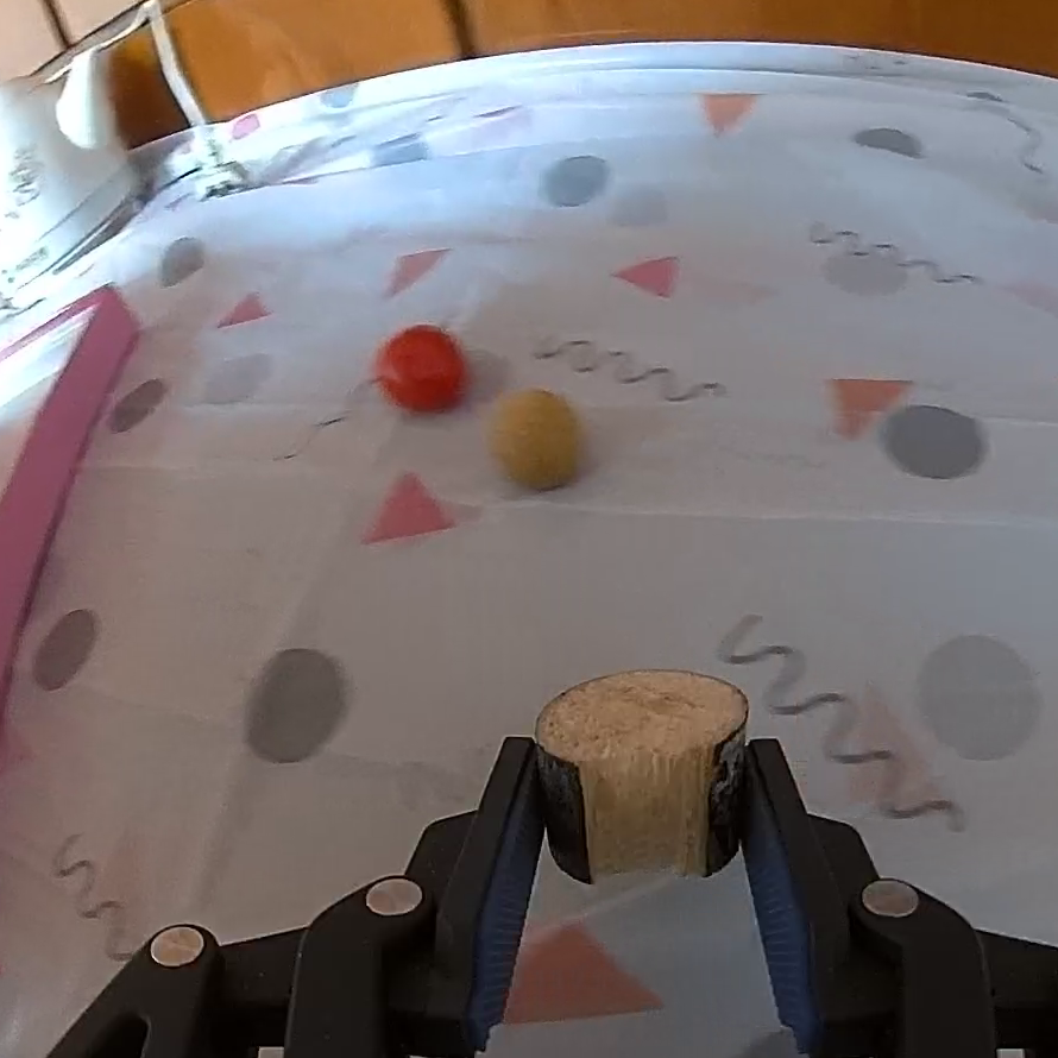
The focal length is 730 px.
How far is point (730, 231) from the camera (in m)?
0.27
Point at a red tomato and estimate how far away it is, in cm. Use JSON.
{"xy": [420, 369], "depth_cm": 21.3}
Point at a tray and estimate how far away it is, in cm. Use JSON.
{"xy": [57, 379], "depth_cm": 22.7}
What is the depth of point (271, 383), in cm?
24.8
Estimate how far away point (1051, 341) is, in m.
0.21
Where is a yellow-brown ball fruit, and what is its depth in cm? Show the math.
Location: (533, 423)
Opposite edges: (536, 390), (536, 490)
Size in the image = 490 − 390 = 100 px
Real size ≈ 2.8 cm
Depth = focal length × real size / size in the image = 730 × 2.8 / 100 = 20.4 cm
